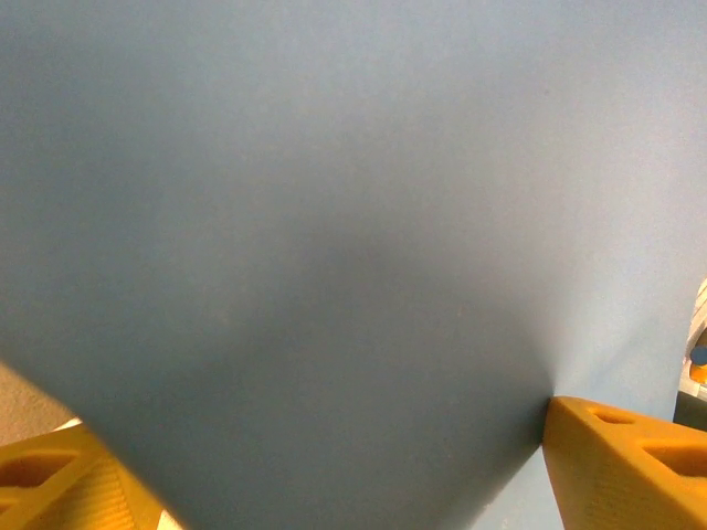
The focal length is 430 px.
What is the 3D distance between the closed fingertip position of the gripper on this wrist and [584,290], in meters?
0.059

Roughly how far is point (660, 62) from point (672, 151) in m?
0.021

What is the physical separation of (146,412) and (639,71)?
4.60 inches

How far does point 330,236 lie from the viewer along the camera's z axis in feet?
0.223

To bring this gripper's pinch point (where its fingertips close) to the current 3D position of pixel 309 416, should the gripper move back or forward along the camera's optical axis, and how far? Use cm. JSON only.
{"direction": "back", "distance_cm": 2.2}

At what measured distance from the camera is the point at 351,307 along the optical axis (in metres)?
0.071

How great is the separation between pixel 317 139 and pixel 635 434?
7.2cm

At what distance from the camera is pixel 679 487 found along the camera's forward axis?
0.190 ft

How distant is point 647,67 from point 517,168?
44 millimetres

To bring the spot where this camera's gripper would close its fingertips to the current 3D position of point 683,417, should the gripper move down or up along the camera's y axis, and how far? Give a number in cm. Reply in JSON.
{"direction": "down", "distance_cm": 10.3}

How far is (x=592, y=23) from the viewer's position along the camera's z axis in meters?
0.084

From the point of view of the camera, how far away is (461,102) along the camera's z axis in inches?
2.89

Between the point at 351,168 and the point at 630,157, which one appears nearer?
the point at 351,168

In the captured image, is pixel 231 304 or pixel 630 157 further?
pixel 630 157

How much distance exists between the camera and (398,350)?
7.6cm

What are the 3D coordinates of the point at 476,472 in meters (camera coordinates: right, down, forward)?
(0.027, 0.044, 0.089)

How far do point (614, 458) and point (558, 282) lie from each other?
0.035 metres

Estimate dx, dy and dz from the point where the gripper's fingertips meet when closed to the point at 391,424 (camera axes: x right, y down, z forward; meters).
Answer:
(0.007, -0.005, -0.016)

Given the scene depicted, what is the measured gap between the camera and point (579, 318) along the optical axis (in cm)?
9.6

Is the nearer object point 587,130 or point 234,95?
point 234,95

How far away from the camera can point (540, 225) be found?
0.084 metres

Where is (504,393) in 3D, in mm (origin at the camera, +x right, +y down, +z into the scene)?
(31, 27, 87)

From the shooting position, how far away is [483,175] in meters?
0.077

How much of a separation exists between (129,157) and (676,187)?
12.2 cm

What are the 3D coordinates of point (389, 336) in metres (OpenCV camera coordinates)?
(0.007, 0.013, 0.074)
